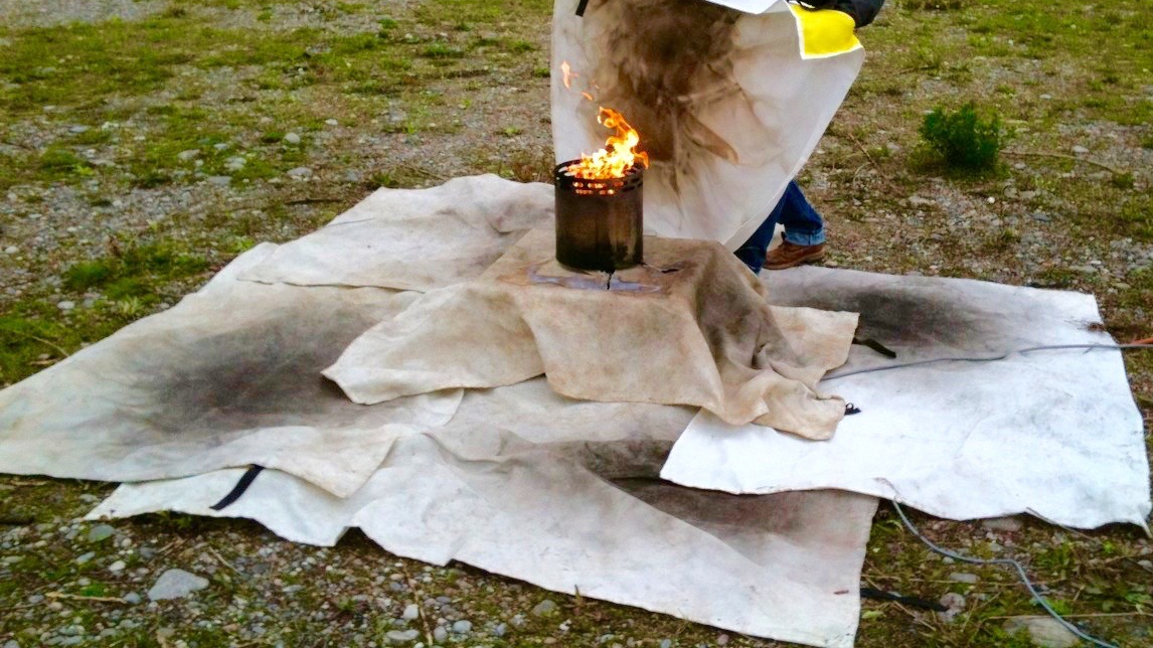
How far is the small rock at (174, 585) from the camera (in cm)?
319.5
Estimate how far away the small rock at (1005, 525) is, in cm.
355.7
